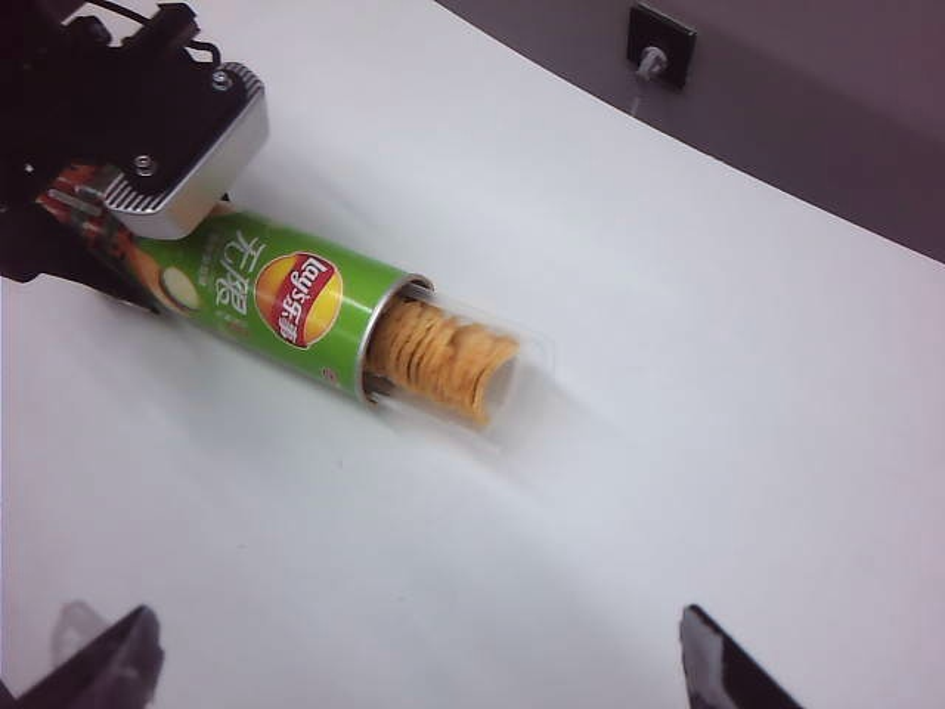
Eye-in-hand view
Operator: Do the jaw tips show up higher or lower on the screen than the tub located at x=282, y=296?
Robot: lower
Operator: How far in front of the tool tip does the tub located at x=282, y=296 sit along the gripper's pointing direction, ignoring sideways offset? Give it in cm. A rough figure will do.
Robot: 21
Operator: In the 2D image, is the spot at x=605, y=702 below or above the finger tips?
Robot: below
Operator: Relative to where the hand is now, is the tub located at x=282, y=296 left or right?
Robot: left
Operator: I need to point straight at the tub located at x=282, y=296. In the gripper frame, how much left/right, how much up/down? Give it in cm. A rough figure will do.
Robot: 9 left / 6 down
